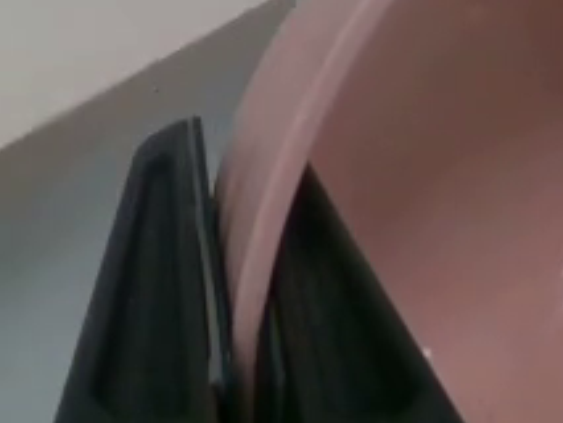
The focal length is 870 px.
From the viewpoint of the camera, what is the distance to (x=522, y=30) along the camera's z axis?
0.132 m

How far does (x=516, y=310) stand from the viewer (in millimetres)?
152

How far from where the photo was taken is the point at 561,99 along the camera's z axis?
14.3cm

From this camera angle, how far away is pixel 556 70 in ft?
0.457

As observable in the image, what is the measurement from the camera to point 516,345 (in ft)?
0.500

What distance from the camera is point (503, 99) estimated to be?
0.138 meters

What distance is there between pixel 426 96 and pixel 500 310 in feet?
0.139

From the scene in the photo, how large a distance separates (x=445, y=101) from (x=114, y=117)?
5.07 inches

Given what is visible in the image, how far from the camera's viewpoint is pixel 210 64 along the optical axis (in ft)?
0.842

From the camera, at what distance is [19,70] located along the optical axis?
0.790 ft

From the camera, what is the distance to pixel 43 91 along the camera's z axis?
0.766ft

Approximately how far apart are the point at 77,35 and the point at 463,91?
0.153 meters

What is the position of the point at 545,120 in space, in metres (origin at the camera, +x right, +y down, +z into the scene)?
(0.041, -0.014, 0.144)

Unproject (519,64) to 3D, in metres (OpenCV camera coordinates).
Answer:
(0.035, -0.022, 0.136)

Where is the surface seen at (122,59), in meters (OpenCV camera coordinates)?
(-0.046, -0.043, 0.244)
